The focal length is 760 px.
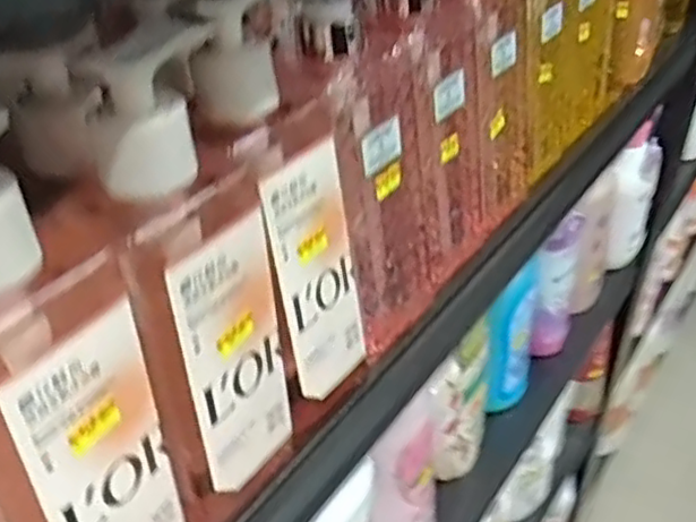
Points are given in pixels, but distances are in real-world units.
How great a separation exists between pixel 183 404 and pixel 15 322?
77mm

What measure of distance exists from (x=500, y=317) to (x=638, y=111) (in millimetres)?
402

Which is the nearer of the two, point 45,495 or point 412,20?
point 45,495

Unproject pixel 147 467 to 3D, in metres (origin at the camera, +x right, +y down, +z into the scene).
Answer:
(-0.079, 0.082, 0.301)

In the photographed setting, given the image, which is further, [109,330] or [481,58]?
[481,58]

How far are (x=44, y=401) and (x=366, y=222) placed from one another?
0.676ft

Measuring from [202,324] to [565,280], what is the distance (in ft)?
2.165

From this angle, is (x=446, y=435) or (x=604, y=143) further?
(x=604, y=143)

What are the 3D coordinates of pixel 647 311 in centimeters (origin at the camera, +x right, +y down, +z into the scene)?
(57.6, 9.8, 143.9)

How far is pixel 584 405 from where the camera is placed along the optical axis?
1262 millimetres

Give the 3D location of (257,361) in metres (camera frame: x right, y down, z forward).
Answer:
(-0.040, 0.045, 0.337)

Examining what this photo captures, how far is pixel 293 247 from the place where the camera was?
0.355 m

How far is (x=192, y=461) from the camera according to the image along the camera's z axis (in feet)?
1.057

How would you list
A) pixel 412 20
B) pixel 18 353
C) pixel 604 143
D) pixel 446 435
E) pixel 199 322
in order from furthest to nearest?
pixel 604 143
pixel 446 435
pixel 412 20
pixel 199 322
pixel 18 353

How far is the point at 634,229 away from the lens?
40.68 inches

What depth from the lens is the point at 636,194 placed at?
100.7 cm

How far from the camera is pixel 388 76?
1.301 ft

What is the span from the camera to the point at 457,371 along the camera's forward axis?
70.2cm

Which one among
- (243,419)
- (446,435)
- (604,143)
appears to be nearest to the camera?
(243,419)

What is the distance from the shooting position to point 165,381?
0.963 feet

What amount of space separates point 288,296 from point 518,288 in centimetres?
49.6

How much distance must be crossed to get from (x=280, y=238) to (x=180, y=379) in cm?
8.2

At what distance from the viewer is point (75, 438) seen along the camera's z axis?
26.2 centimetres
